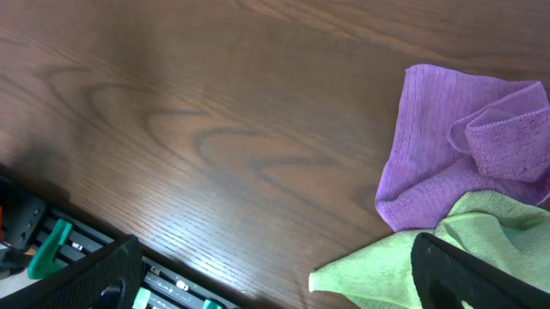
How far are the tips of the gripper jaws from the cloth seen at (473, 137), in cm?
roughly 29.2 cm
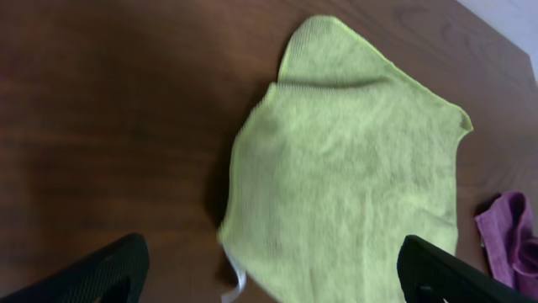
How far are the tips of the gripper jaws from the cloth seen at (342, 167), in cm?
roughly 16.4 cm
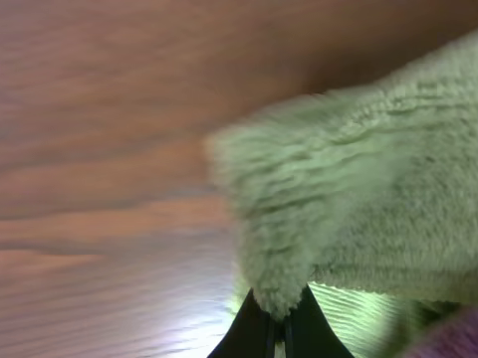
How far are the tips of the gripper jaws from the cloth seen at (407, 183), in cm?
roughly 8.1 cm
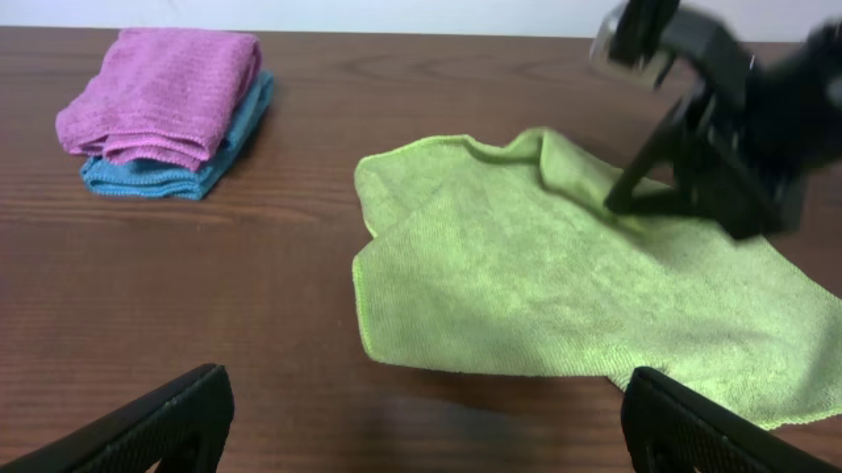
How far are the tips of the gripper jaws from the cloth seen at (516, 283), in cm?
roughly 18.9 cm
